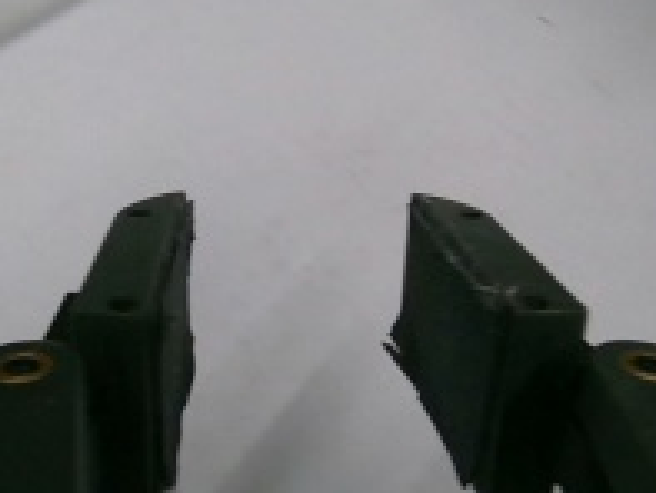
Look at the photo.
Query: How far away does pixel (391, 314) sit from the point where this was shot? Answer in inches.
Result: 6.2 inches
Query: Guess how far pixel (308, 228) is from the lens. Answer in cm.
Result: 16.7 centimetres
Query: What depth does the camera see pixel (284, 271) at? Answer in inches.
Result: 6.3 inches
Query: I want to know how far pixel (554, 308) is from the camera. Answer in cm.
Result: 8.0 centimetres
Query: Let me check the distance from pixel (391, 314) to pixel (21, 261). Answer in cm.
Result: 8.0 centimetres
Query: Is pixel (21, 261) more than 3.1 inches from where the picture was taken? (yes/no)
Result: Yes
